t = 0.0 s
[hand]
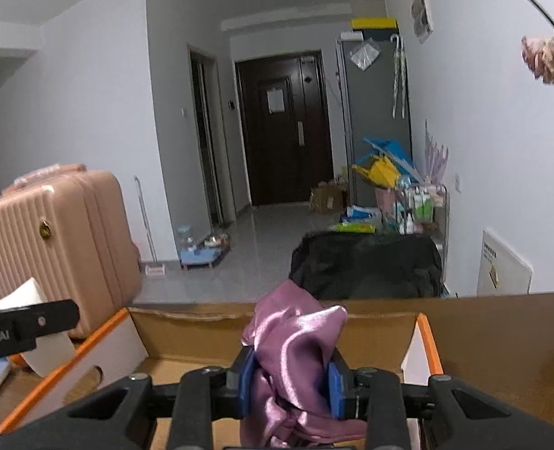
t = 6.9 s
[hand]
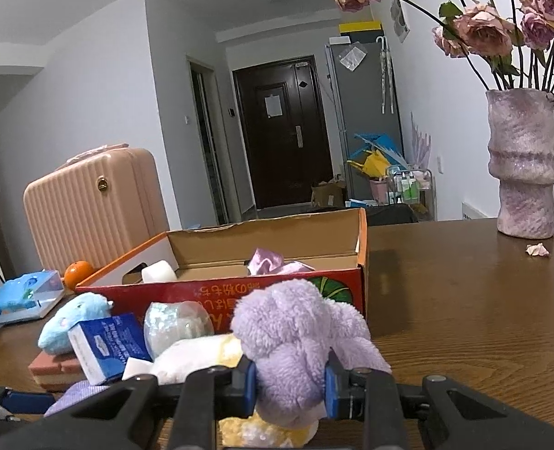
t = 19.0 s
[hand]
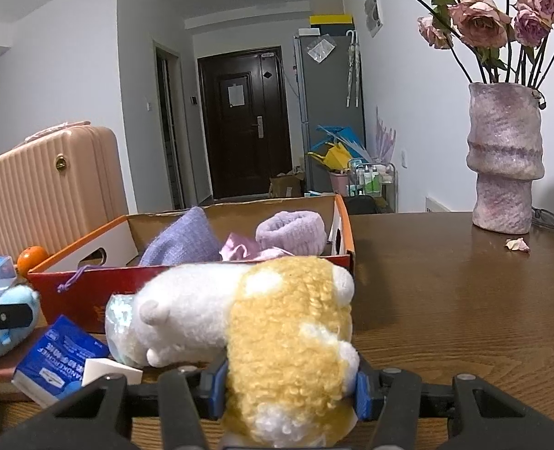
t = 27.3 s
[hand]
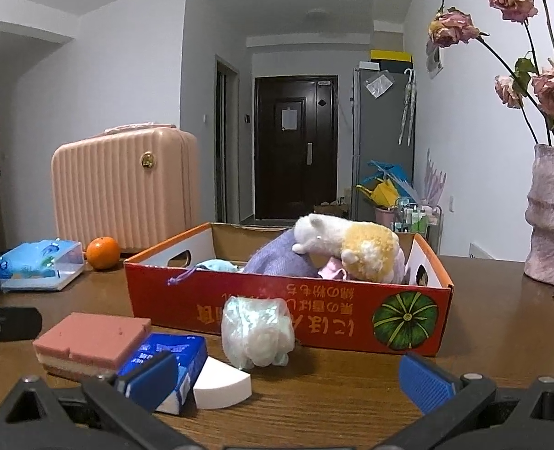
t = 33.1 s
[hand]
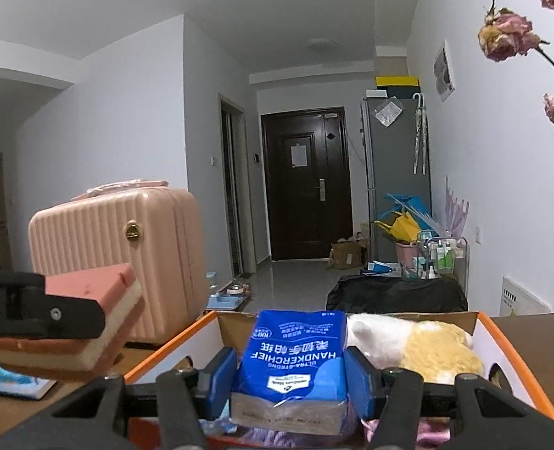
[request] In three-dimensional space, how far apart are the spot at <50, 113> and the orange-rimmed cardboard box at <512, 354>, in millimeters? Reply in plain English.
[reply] The vector from the spot at <50, 113> to the orange-rimmed cardboard box at <512, 354> has a length of 4107 mm.
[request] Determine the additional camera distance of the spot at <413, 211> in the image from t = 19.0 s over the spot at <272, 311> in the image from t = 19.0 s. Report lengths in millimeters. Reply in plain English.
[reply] The spot at <413, 211> in the image from t = 19.0 s is more remote from the camera than the spot at <272, 311> in the image from t = 19.0 s by 1546 mm.
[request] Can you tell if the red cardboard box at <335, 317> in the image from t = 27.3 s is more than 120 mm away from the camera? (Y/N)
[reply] Y
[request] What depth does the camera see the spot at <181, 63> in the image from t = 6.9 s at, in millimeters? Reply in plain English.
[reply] From where the picture was taken, the spot at <181, 63> in the image from t = 6.9 s is about 3185 mm away.
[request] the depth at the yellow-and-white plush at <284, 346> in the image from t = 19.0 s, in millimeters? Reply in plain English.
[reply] The distance from the camera to the yellow-and-white plush at <284, 346> in the image from t = 19.0 s comes out to 107 mm.
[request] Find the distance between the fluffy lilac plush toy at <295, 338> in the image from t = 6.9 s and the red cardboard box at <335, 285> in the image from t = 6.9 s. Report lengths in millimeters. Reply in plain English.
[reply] As the crow flies, the fluffy lilac plush toy at <295, 338> in the image from t = 6.9 s to the red cardboard box at <335, 285> in the image from t = 6.9 s is 163 mm.
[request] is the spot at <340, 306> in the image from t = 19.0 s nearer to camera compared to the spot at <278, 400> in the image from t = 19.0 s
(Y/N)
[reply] N
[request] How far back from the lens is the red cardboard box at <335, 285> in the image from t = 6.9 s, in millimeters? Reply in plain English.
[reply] The z-distance from the camera to the red cardboard box at <335, 285> in the image from t = 6.9 s is 273 mm.
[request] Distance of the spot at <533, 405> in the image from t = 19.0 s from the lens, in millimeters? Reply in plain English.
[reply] From where the picture was taken, the spot at <533, 405> in the image from t = 19.0 s is about 151 mm away.
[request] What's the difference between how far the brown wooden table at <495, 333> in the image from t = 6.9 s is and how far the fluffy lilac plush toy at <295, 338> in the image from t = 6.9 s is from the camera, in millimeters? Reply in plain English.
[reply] Relative to the camera, the brown wooden table at <495, 333> in the image from t = 6.9 s is deeper than the fluffy lilac plush toy at <295, 338> in the image from t = 6.9 s by 131 mm.
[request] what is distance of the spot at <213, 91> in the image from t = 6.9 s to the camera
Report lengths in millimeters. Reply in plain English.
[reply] The spot at <213, 91> in the image from t = 6.9 s is at a depth of 4017 mm.
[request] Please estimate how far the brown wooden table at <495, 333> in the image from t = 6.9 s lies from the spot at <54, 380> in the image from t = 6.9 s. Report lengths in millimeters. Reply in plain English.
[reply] Measured in 3D, the distance from the brown wooden table at <495, 333> in the image from t = 6.9 s to the spot at <54, 380> in the image from t = 6.9 s is 423 mm.
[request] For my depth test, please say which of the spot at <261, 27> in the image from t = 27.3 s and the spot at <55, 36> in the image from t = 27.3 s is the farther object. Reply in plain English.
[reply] Depth comparison of the spot at <261, 27> in the image from t = 27.3 s and the spot at <55, 36> in the image from t = 27.3 s: the farther is the spot at <261, 27> in the image from t = 27.3 s.
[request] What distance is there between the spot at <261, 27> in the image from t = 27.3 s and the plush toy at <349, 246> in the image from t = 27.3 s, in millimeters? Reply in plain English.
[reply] The estimated distance from the plush toy at <349, 246> in the image from t = 27.3 s to the spot at <261, 27> in the image from t = 27.3 s is 4523 mm.
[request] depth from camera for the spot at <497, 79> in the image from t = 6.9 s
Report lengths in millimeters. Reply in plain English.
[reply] The spot at <497, 79> in the image from t = 6.9 s appears at a camera distance of 413 mm.
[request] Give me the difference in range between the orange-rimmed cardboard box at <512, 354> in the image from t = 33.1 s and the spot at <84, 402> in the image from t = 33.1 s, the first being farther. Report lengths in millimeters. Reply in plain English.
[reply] The orange-rimmed cardboard box at <512, 354> in the image from t = 33.1 s is farther from the camera than the spot at <84, 402> in the image from t = 33.1 s by 154 mm.
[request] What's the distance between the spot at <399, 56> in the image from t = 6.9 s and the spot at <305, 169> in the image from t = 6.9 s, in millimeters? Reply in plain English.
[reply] Between the spot at <399, 56> in the image from t = 6.9 s and the spot at <305, 169> in the image from t = 6.9 s, the distance is 2706 mm.
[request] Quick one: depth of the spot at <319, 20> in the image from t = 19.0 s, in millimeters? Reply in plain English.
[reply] Looking through the camera, the spot at <319, 20> in the image from t = 19.0 s is about 2772 mm away.
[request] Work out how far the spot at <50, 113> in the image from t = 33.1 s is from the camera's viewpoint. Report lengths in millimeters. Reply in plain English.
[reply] The spot at <50, 113> in the image from t = 33.1 s is at a depth of 3007 mm.
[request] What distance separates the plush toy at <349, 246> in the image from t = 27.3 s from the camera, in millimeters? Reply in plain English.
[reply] The plush toy at <349, 246> in the image from t = 27.3 s sits 323 mm from the camera.
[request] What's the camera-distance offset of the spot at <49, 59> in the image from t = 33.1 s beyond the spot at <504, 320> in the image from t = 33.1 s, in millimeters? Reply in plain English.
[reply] The spot at <49, 59> in the image from t = 33.1 s is farther from the camera than the spot at <504, 320> in the image from t = 33.1 s by 2117 mm.
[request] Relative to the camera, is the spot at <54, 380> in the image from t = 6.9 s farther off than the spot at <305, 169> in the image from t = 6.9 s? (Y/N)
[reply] N
